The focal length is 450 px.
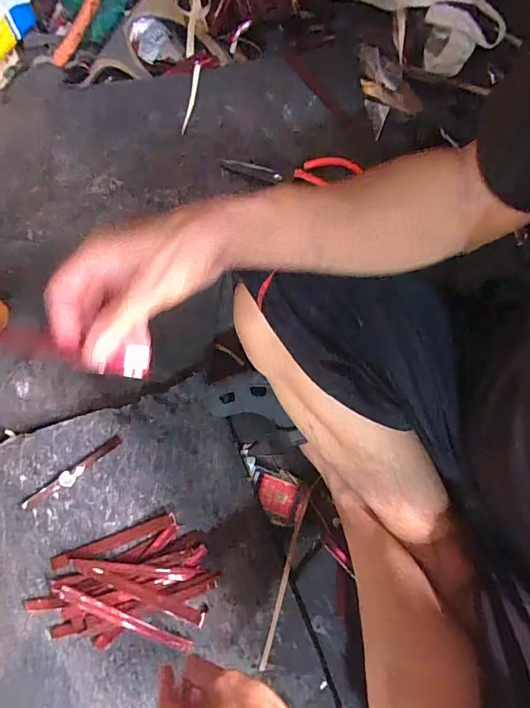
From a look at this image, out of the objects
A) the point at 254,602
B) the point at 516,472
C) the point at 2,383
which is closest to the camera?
the point at 516,472

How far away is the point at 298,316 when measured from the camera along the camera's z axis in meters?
0.398

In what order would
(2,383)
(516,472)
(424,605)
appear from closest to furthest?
(516,472) → (424,605) → (2,383)

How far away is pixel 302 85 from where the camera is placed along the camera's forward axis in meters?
0.679

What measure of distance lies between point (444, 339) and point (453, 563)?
238mm

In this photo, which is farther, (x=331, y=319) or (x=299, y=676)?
(x=299, y=676)

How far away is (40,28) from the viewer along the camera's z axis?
0.669m

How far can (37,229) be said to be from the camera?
62.7 cm

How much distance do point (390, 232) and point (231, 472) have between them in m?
0.333

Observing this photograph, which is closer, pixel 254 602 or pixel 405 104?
pixel 254 602

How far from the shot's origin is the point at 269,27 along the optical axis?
70.2 centimetres

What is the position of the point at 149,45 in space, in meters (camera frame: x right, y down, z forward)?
(-0.177, -0.471, 0.685)

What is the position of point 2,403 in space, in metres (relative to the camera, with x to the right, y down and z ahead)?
(-0.329, 0.062, 0.561)

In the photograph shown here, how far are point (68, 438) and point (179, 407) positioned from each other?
0.440 feet

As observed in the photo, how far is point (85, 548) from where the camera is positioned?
1.630 feet

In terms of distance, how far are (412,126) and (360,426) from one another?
1.701ft

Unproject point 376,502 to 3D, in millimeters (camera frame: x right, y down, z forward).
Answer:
(114, 152, 458)

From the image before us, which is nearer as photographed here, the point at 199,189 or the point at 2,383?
the point at 2,383

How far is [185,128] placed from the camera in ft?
2.202

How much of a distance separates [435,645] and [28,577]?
42.5cm

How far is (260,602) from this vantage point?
0.497 m

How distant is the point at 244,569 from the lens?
1.642 feet

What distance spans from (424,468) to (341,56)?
24.43 inches
